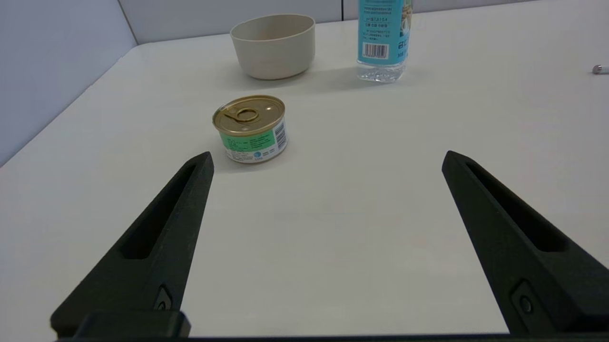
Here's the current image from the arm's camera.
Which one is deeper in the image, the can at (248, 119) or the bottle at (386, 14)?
bottle
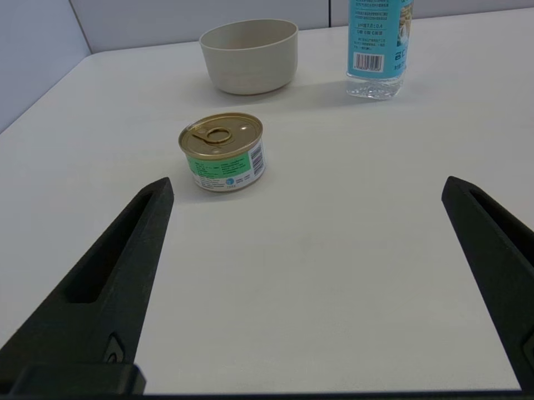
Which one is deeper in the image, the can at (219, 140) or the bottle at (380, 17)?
bottle
